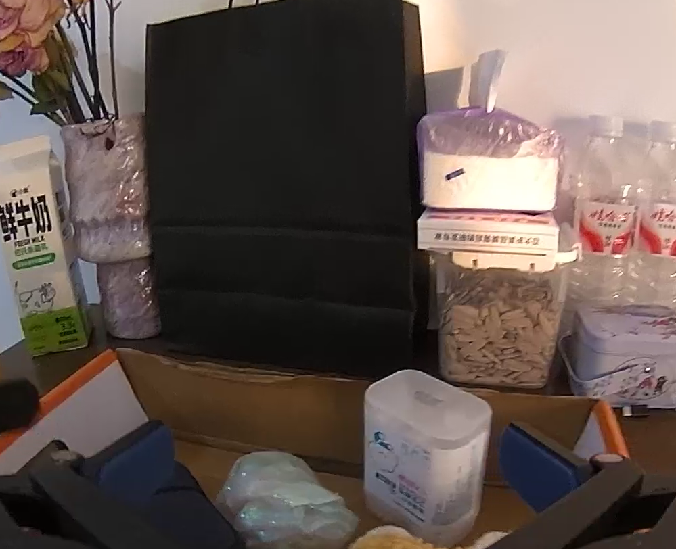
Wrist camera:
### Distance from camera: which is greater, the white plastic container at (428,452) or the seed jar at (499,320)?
The seed jar

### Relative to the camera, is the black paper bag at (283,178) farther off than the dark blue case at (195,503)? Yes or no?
Yes

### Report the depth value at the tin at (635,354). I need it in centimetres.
Roughly 34.6 cm

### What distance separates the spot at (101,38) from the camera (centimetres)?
Roughly 43.3 cm

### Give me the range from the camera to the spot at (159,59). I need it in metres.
Roughly 0.424 m

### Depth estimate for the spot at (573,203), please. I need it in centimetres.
Roughly 42.8 cm

